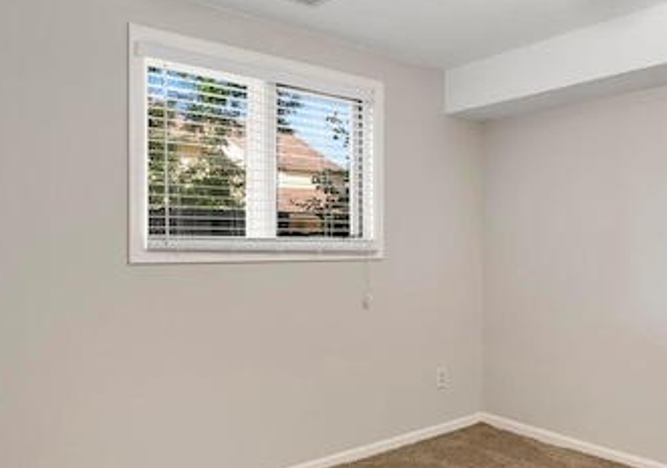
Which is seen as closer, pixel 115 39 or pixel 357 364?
pixel 115 39

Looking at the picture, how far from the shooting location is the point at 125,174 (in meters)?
2.90

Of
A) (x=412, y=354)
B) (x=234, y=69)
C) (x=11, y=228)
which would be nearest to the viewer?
(x=11, y=228)

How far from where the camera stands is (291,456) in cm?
327

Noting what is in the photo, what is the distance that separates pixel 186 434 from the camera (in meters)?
2.98

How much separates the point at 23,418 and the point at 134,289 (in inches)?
24.7

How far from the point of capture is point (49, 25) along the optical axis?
275cm

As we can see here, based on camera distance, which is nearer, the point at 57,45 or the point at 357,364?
the point at 57,45

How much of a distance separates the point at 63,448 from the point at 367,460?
1.50 m

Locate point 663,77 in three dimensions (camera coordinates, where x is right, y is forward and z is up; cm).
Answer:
(164, 289, 78)

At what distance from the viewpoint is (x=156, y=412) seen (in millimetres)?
2917

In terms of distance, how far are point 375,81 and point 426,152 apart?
52 cm

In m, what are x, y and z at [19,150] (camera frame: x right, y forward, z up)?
(-1.16, 2.68, 0.31)

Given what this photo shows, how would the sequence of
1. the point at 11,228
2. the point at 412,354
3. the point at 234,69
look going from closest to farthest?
1. the point at 11,228
2. the point at 234,69
3. the point at 412,354

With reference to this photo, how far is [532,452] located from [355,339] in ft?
3.97

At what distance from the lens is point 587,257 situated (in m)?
3.40

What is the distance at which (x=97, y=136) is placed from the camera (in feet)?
9.31

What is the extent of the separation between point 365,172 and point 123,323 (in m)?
1.50

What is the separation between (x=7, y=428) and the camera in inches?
103

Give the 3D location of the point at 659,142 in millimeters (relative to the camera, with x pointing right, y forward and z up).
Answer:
(1707, 3037, 484)

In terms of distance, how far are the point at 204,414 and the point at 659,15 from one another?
2.80 m

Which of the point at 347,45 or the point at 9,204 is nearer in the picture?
the point at 9,204

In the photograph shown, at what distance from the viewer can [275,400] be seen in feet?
10.6
